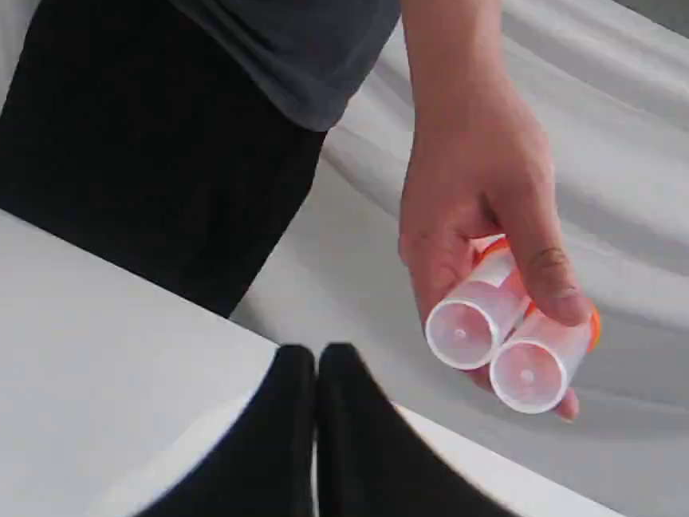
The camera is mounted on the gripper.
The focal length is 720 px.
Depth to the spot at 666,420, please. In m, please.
About 1.357 m
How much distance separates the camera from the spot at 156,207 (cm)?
About 76.8 cm
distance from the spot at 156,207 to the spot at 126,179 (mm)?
About 44 mm
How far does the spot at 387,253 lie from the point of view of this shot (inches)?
About 48.8 in
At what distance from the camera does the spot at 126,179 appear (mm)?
About 751 mm
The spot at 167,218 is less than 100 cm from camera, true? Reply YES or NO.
YES
